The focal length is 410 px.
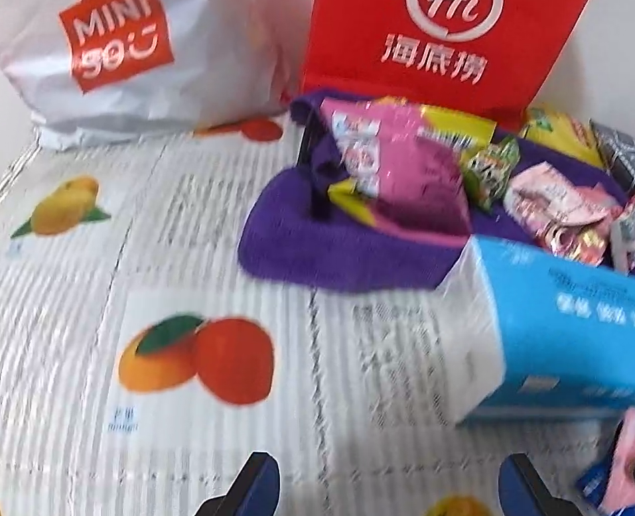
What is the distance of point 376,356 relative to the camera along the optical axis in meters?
0.21

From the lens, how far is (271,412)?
7.16 inches

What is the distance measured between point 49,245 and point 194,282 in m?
0.12

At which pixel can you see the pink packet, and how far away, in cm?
[625, 475], 13.6 cm

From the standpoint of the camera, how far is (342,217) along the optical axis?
0.915 ft

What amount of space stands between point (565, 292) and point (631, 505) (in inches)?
4.90

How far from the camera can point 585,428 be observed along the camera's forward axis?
188 mm

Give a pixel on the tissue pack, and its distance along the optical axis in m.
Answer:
(569, 333), 0.163 m

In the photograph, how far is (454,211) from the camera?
25.0 centimetres

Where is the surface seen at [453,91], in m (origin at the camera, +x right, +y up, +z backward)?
(0.122, 0.168, -0.360)

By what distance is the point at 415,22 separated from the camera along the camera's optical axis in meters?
0.32

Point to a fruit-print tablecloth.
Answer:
[65, 359]

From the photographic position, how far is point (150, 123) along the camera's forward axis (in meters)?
0.34

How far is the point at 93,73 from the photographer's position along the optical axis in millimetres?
281

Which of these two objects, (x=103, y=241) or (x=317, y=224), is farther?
(x=103, y=241)

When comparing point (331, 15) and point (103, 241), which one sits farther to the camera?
point (331, 15)

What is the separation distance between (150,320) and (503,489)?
19.0cm

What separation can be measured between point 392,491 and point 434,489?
21 millimetres

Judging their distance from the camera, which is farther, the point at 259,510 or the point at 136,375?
the point at 136,375

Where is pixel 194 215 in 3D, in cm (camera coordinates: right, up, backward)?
(-8.5, 3.2, -27.5)
